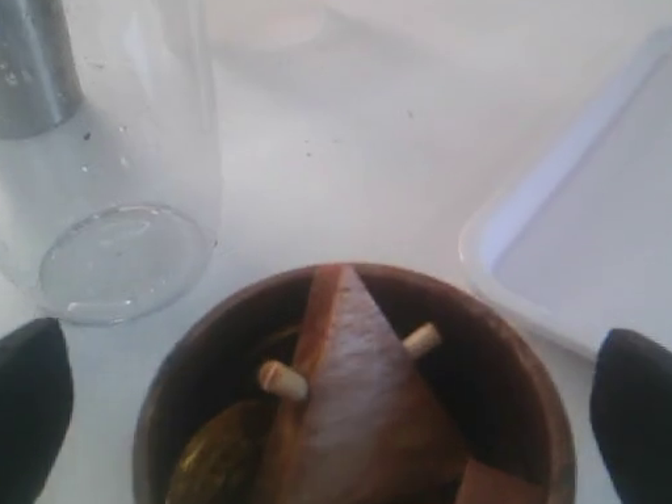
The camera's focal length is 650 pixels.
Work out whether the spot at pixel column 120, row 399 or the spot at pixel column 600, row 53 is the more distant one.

spot at pixel column 600, row 53

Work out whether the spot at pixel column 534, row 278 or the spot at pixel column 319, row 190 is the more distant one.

spot at pixel column 319, row 190

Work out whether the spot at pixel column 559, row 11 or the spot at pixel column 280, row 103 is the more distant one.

spot at pixel column 559, row 11

